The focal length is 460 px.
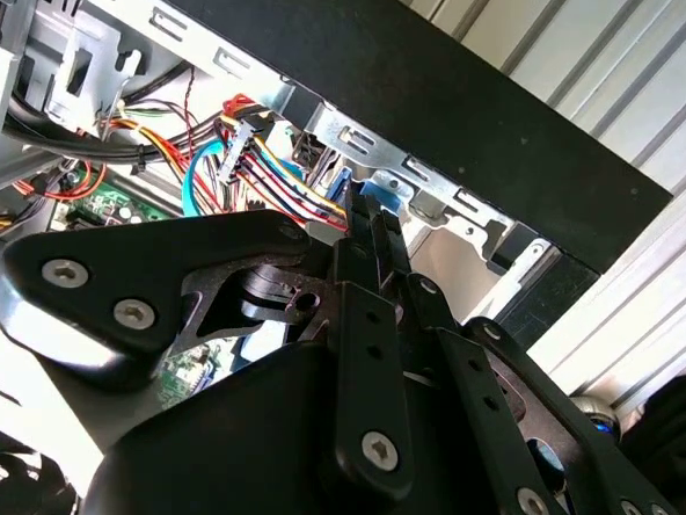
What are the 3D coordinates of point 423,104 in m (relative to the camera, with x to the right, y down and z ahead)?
(0.026, -0.049, 0.147)

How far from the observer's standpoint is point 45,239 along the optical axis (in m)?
0.074

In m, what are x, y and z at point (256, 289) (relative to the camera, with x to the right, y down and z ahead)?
(-0.021, 0.008, 0.113)

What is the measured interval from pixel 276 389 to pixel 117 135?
0.322 m

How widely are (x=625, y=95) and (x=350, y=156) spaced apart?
0.829 ft

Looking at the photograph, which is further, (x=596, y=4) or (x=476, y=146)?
(x=596, y=4)

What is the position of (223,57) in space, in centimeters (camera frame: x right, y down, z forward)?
(-3.9, -6.4, 14.6)

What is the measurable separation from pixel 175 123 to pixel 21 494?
0.303 meters

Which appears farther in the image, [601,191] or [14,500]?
[14,500]

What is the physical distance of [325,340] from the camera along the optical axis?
0.090 meters

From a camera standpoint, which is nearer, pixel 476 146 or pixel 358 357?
pixel 358 357

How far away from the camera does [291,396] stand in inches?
2.90

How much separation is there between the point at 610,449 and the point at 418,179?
0.100 m

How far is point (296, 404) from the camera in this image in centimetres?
7.2

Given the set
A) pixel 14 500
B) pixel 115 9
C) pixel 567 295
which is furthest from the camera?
pixel 14 500

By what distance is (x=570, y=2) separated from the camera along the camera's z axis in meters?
0.287

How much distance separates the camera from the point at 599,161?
0.505 ft

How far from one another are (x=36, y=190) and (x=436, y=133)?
265mm

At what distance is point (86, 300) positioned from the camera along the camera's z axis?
0.068m

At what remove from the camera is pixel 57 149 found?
0.237m

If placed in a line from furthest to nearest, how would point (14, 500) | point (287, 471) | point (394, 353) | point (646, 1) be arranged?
point (14, 500)
point (646, 1)
point (394, 353)
point (287, 471)

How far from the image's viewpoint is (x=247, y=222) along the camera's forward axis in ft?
0.347
